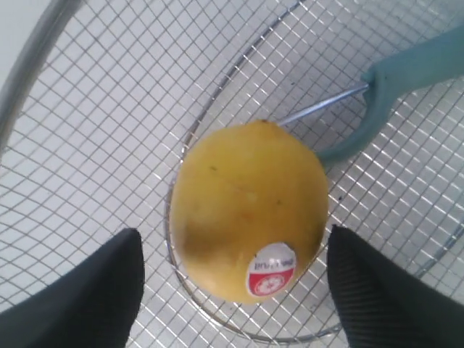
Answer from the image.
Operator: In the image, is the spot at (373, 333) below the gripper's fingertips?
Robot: Yes
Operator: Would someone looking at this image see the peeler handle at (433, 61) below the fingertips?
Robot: No
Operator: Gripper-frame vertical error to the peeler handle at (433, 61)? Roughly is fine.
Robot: Up: 6 cm
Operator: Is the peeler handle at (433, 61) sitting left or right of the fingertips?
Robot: Right
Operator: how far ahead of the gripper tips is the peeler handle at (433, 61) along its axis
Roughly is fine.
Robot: 6 cm
